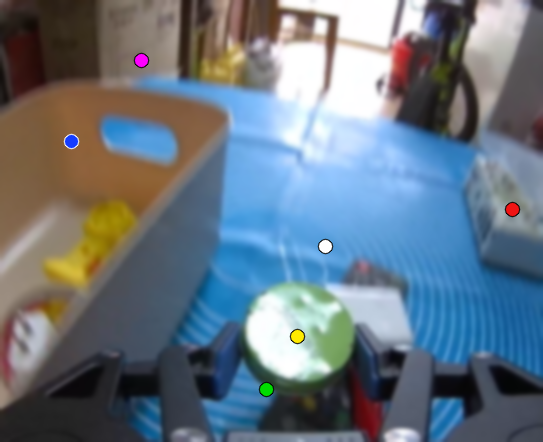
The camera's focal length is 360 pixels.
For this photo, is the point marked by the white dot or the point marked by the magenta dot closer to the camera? I'd say the point marked by the white dot.
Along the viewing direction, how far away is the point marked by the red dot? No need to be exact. I'd say 293mm.
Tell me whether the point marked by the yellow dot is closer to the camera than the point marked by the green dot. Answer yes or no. yes
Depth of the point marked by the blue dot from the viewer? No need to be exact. Looks like 290mm.
